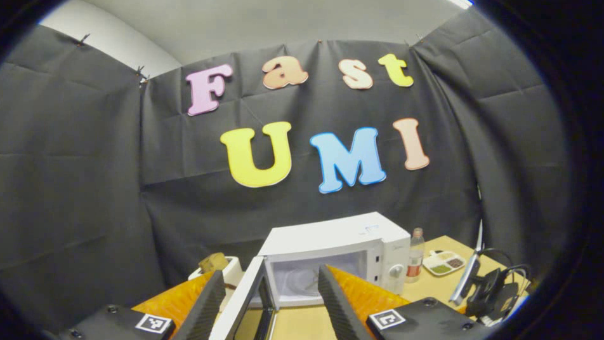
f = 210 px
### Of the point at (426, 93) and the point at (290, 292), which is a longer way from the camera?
point at (426, 93)

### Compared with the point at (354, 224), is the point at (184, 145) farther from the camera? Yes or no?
yes

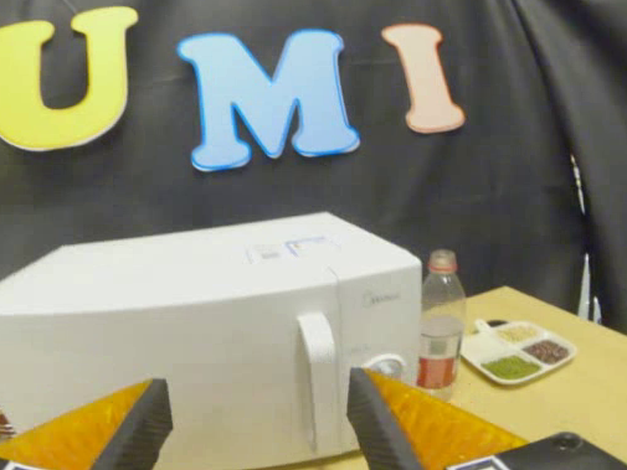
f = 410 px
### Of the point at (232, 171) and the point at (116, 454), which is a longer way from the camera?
point at (232, 171)

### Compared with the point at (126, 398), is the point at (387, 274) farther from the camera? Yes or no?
yes

